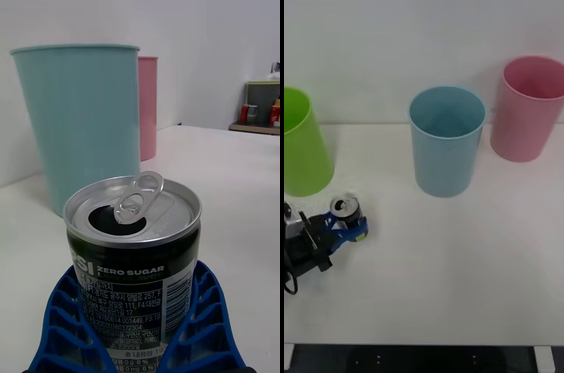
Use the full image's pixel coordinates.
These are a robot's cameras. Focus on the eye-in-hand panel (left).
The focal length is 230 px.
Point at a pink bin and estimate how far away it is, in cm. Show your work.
Pixel: (149, 104)
Edges: (148, 56), (148, 159)
Size in pixels = 159 - 56 = 103 px
Physical size: about 22.1 cm
Depth = focal length * physical size / size in pixels = 230 * 22.1 / 103 = 49.3 cm
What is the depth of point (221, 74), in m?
1.140
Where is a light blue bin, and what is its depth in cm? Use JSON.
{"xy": [82, 117], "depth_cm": 26.6}
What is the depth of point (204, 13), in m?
0.873
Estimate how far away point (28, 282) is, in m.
0.242
